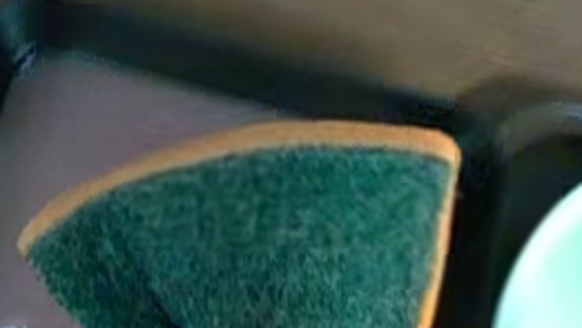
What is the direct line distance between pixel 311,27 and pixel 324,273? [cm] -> 22.9
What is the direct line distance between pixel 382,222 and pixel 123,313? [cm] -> 3.4
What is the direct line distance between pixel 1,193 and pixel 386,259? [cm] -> 21.0
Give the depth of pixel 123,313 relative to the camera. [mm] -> 88
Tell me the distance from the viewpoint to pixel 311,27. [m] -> 0.304
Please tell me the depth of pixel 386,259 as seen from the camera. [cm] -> 8.7
